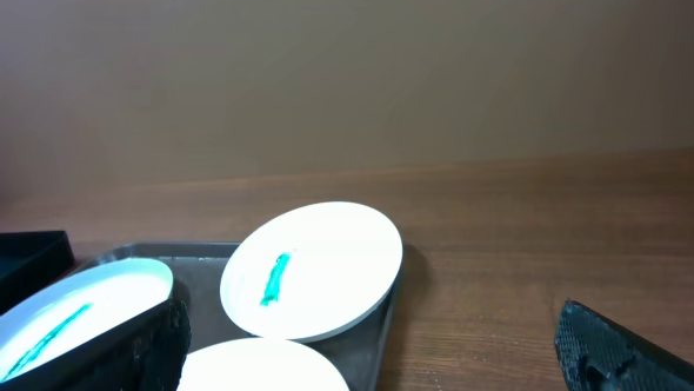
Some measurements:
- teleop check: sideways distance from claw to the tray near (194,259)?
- I'd say 22.2 centimetres left.
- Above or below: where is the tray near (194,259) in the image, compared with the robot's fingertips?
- In the image, the tray near (194,259) is above the robot's fingertips.
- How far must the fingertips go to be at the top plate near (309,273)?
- Approximately 31.6 centimetres.
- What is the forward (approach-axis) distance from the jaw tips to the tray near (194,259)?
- 31.2 centimetres forward.
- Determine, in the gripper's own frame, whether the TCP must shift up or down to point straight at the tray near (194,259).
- Go down.
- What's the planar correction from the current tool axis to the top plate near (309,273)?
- It's 6.7 centimetres left and 18.5 centimetres down.
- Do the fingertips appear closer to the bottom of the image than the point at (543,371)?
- No.
